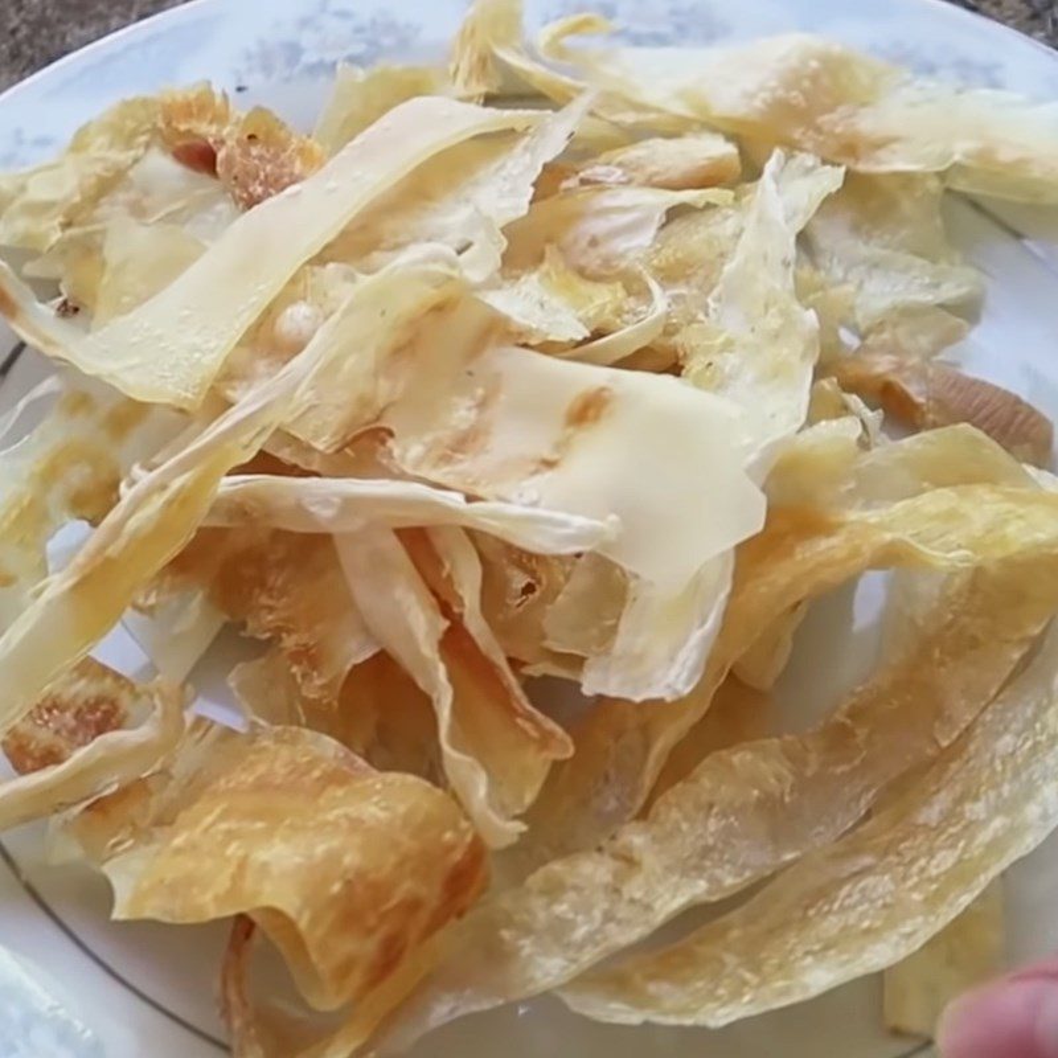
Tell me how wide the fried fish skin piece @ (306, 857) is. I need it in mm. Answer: Looks like 51 millimetres.
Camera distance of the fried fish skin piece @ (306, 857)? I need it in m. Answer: About 0.511 metres from the camera.
